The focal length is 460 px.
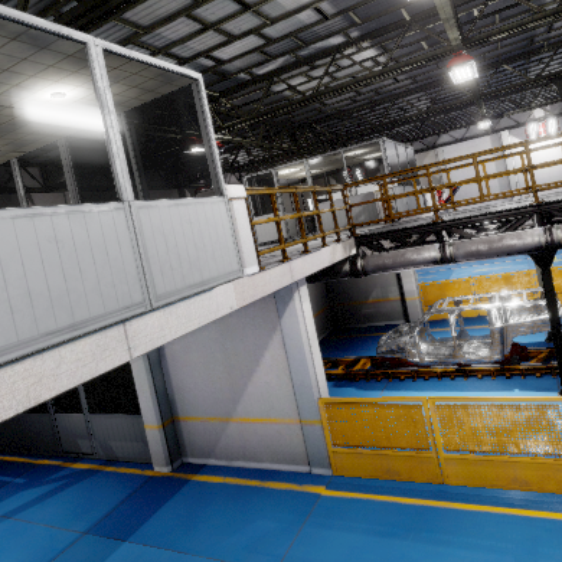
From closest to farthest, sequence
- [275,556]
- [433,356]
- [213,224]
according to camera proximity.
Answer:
[213,224], [275,556], [433,356]

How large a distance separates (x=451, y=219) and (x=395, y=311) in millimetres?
8952

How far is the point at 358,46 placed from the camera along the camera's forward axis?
12034 millimetres

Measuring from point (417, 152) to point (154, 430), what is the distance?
1131 inches

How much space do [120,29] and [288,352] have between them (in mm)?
7039

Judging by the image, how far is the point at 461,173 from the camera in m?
32.0

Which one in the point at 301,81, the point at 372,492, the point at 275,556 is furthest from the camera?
the point at 301,81

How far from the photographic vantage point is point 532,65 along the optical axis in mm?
18737

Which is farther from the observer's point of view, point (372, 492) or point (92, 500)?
point (92, 500)

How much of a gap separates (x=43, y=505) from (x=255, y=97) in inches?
498

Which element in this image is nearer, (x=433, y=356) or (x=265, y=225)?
(x=433, y=356)

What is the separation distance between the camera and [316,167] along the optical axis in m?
20.8

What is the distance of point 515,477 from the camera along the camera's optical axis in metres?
7.66

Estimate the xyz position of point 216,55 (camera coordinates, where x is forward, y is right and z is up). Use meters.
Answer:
(10.75, -1.57, 5.49)

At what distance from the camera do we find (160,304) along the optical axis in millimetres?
5142

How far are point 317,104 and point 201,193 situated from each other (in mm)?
12396

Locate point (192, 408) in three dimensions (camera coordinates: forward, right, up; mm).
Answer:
(10340, -1981, -2777)

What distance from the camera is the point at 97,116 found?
23.1 feet

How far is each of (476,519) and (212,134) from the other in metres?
6.84

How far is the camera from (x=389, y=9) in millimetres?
10223

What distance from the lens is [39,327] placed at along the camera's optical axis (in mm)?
3812

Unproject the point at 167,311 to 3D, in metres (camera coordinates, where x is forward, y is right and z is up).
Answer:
(5.21, -1.29, -0.33)

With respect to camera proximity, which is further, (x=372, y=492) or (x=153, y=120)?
(x=153, y=120)
